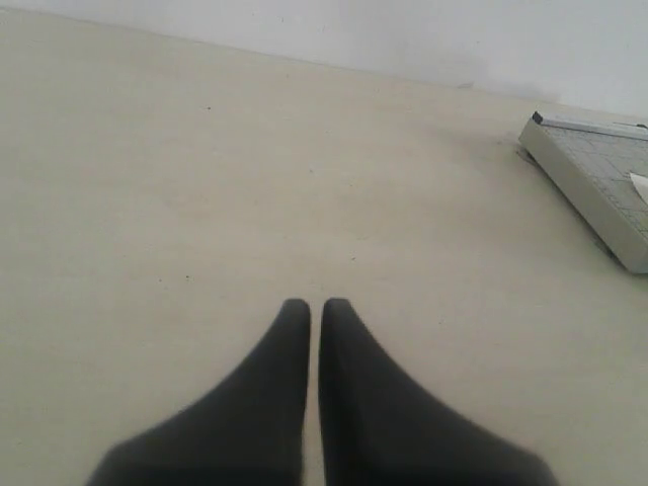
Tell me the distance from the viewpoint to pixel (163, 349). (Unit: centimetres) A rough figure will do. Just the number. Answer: 29
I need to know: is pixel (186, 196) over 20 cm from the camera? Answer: Yes
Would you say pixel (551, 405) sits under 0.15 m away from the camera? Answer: No
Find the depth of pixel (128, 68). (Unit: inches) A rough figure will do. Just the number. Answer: 21
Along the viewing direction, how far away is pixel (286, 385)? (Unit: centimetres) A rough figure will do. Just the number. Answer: 8
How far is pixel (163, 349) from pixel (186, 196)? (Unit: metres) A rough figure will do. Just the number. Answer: 0.14
